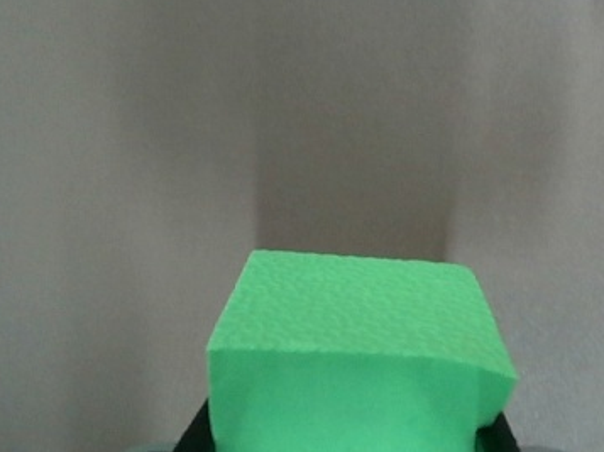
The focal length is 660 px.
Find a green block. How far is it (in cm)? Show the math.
Pixel: (359, 368)
Edge pixels: (212, 418), (484, 424)
Size in pixels = sqrt((484 - 212)^2 + (424 - 418)^2) = 272 px
Real size ≈ 5.3 cm
Distance from the camera = focal length * real size / size in pixels = 660 * 5.3 / 272 = 12.9 cm
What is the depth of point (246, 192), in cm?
22.1
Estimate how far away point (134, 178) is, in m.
0.224
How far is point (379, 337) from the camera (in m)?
0.132
